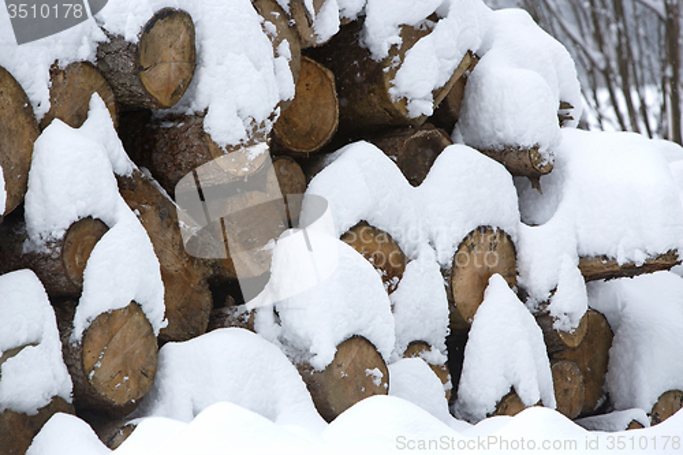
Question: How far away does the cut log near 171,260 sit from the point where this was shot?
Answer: Estimated at 269.1 centimetres.

